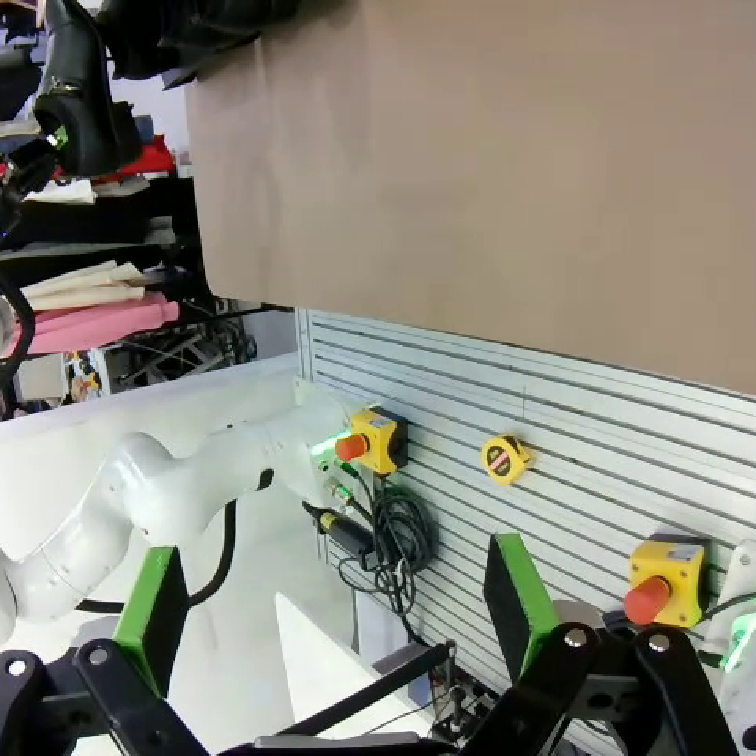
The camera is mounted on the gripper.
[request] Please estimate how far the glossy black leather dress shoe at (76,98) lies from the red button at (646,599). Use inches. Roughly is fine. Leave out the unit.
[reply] 31
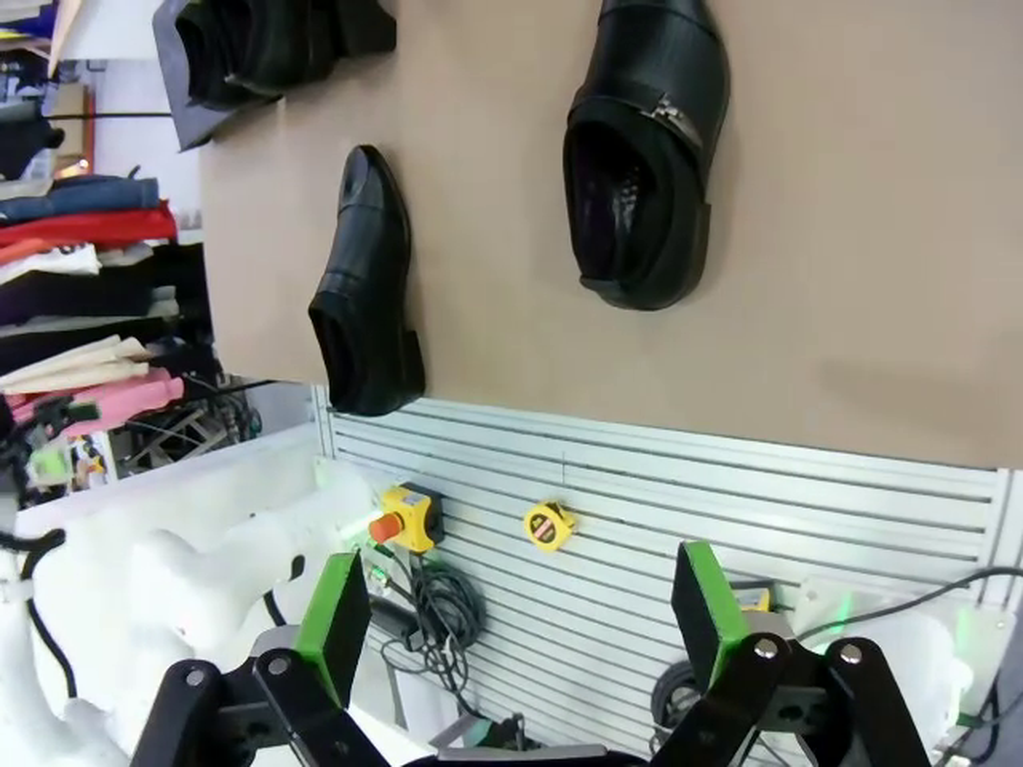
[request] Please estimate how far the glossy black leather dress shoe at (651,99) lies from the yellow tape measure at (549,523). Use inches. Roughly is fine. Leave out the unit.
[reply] 20
